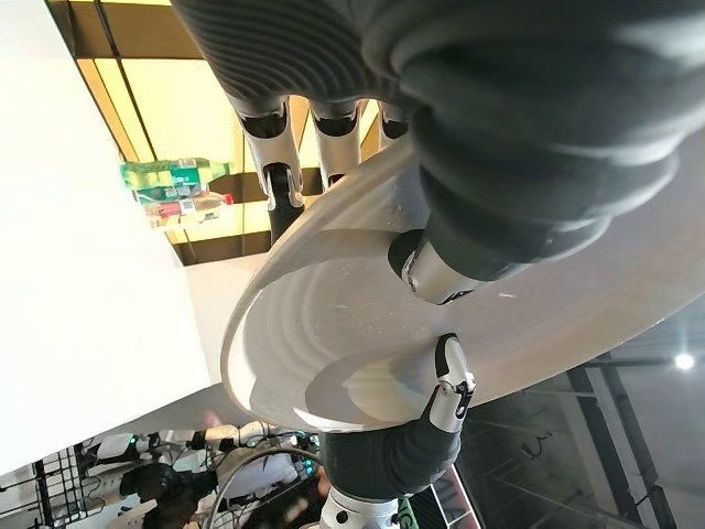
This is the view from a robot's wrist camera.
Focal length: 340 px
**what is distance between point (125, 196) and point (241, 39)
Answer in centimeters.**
85 centimeters

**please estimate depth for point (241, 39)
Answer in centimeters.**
8 centimeters

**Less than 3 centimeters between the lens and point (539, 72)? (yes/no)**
no

